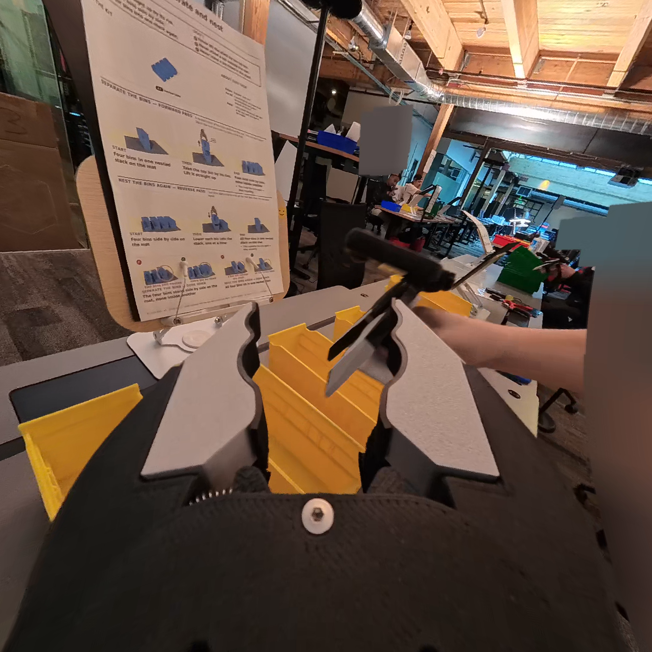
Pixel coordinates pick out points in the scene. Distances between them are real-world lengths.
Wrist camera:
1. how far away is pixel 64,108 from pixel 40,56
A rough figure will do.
Roughly 43 cm.
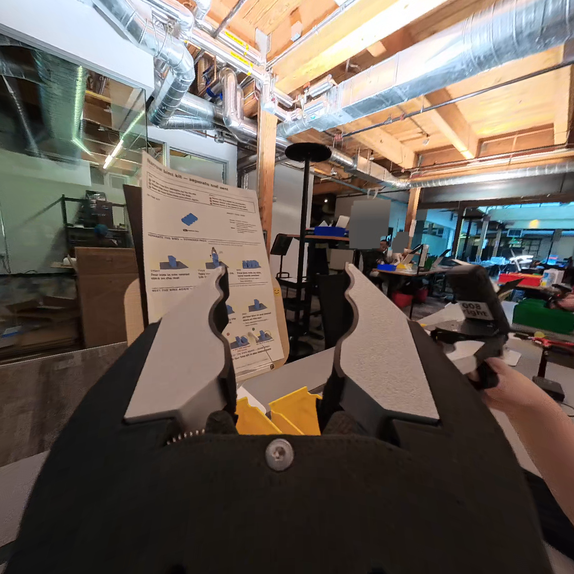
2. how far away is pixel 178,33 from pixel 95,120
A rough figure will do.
Roughly 284 cm.
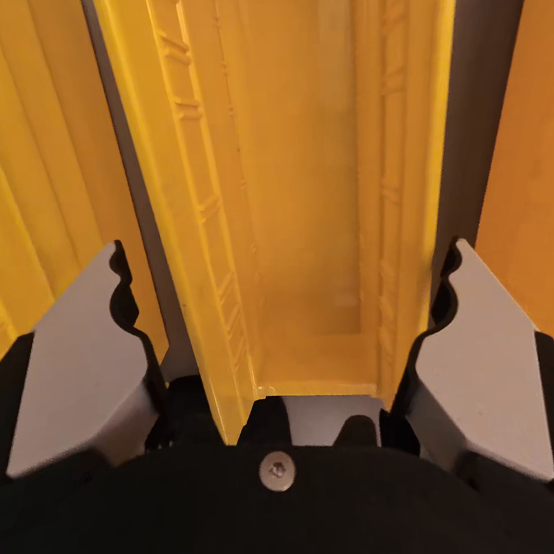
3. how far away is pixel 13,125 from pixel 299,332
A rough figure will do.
Roughly 22 cm.
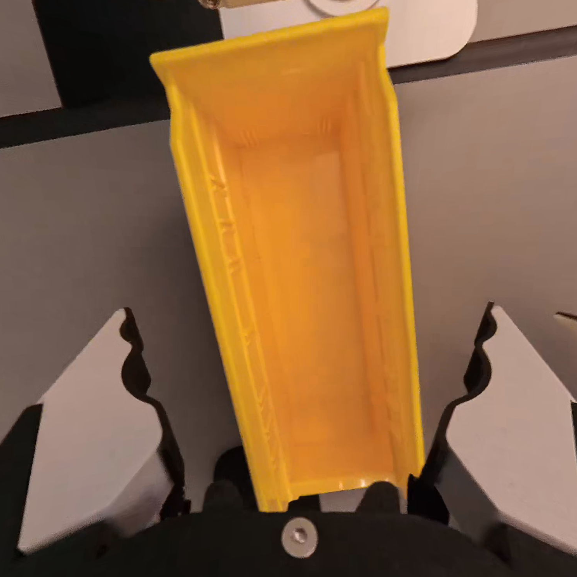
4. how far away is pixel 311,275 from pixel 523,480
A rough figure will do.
Roughly 23 cm.
